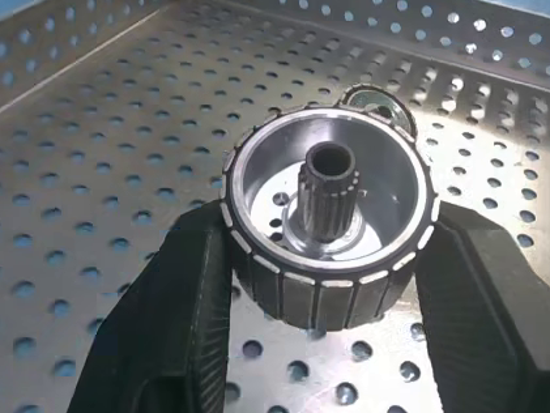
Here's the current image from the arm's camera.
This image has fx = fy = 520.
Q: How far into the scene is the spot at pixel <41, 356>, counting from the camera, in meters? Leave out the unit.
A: 0.149
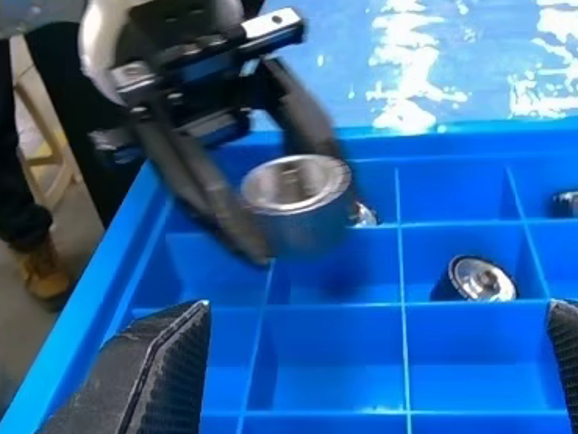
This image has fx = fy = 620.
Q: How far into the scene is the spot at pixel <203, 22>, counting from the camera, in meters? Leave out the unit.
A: 0.235
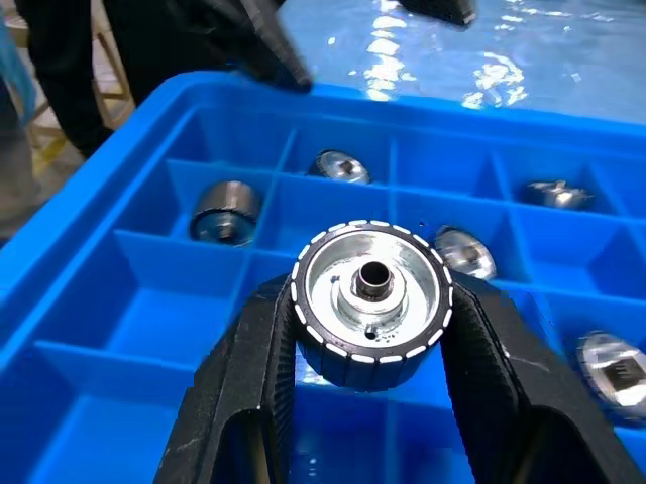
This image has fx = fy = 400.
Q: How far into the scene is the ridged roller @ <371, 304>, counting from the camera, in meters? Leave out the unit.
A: 0.080
